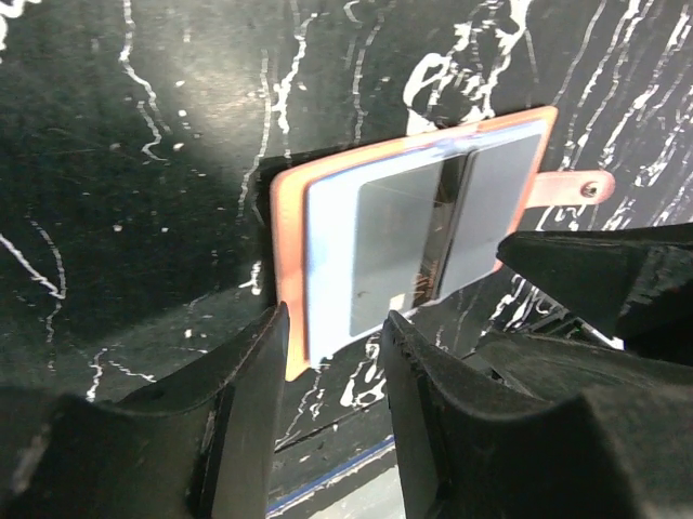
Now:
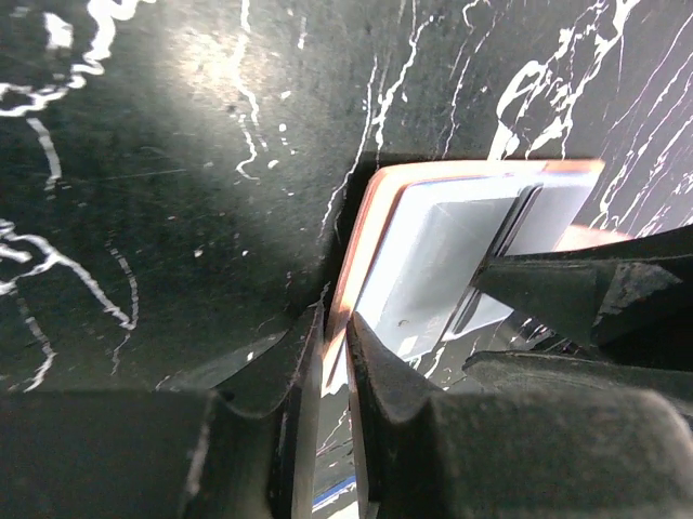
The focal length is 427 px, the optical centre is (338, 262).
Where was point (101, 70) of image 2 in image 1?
[0, 61]
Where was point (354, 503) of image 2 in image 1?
[336, 504]
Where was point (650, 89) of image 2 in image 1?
[573, 80]
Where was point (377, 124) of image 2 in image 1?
[278, 111]
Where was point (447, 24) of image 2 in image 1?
[332, 20]
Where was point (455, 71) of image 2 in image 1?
[351, 63]
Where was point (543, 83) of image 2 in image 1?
[449, 74]
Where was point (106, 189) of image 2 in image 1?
[19, 166]
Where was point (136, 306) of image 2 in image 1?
[63, 277]
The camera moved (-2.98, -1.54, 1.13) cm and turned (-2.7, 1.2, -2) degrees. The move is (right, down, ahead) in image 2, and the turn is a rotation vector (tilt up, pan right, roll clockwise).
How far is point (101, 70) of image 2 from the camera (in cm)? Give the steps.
In image 1: (0, 61)
Lens distortion: small
With the camera's turn undone = (0, 61) rotated by (2.7, -1.2, 2) degrees = (-16, 20)
Disparity in x = -16 - 101 = -117 px
Pixels from centre = -16 - 338 = -354 px
Depth = (focal length × move right - pixels from centre × move ahead) / disparity = (427 × (-2.98) - (-354) × 1.13) / (-117) = (-1272.46 - (-400.02)) / (-117) = -872.44 / (-117) = 7.5 cm
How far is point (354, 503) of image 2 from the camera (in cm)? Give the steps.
In image 1: (336, 504)
Lens distortion: small
With the camera's turn undone = (336, 504) rotated by (2.7, -1.2, 2) degrees = (319, 478)
Disparity in x = 319 - 354 = -35 px
Pixels from centre = 319 - 338 = -19 px
Depth = (focal length × move right - pixels from centre × move ahead) / disparity = (427 × (-2.98) - (-19) × 1.13) / (-35) = (-1272.46 - (-21.47)) / (-35) = -1250.99 / (-35) = 35.7 cm
